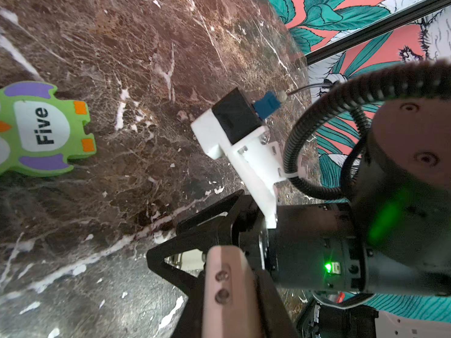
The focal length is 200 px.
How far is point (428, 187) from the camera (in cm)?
7.0
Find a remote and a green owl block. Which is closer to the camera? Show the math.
Remote: pixel (229, 319), depth ≈ 6.5 cm
Green owl block: pixel (11, 130), depth ≈ 11.6 cm
Compare the depths: 6.5 < 11.6
Answer: remote
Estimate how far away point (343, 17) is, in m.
0.670
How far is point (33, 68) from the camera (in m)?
0.141
